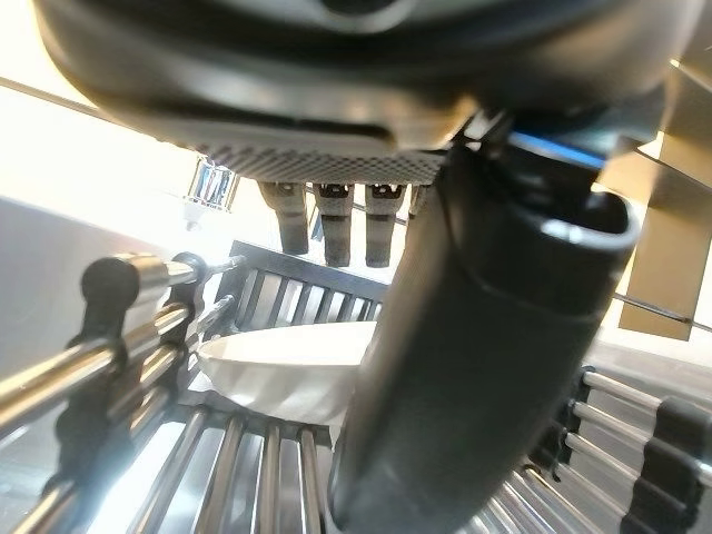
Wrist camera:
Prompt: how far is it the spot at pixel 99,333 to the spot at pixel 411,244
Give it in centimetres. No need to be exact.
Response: 7 centimetres

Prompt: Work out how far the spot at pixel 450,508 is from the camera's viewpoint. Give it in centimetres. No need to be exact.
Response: 7 centimetres

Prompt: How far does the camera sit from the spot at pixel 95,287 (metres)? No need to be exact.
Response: 0.08 metres

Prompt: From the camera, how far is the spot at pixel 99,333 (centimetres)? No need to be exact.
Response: 8 centimetres

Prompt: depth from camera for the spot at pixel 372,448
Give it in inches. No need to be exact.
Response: 3 inches

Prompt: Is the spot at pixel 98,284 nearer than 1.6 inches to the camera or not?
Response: no

